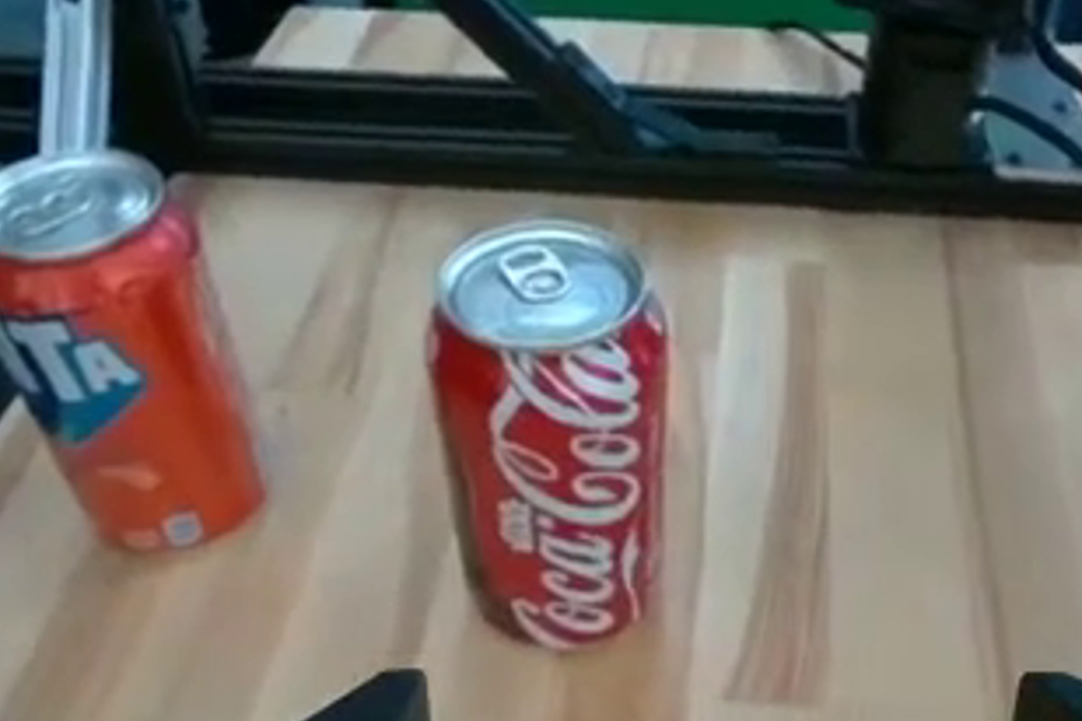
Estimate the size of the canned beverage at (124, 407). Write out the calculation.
Real span ≈ 12.5 cm
Edge pixels: (52, 156), (165, 546)
Apparent span = √((165 - 52)² + (546 - 156)²) = 406 px
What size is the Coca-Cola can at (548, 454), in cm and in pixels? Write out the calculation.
Real span ≈ 12.7 cm
Edge pixels: (548, 222), (548, 645)
Apparent span = 645 - 222 = 423 px
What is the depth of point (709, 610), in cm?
37.9
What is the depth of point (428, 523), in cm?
40.5
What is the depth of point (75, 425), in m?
0.342
